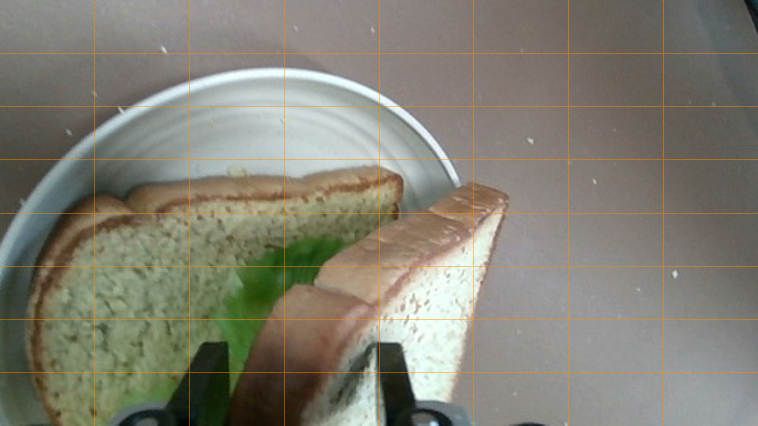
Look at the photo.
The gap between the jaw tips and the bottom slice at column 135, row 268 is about 7.5 centimeters.
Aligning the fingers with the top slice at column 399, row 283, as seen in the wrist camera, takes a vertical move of 2.9 centimeters up.
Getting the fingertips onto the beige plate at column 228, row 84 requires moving 2.8 centimeters to the left, 8.4 centimeters up and 4.4 centimeters forward.
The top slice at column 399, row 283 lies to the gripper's right.
